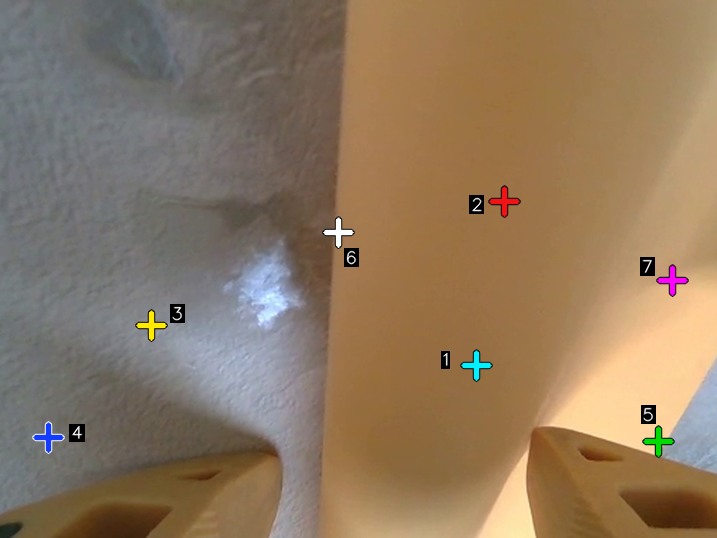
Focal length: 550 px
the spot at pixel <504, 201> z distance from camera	68 millimetres.
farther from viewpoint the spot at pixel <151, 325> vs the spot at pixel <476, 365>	The spot at pixel <476, 365>.
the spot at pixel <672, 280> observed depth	89 millimetres.
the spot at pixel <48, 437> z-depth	74 millimetres.
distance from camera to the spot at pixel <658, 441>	128 millimetres.
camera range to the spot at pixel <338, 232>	65 millimetres.
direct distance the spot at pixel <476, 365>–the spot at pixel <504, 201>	30 millimetres.
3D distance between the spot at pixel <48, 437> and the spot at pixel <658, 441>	126 millimetres.
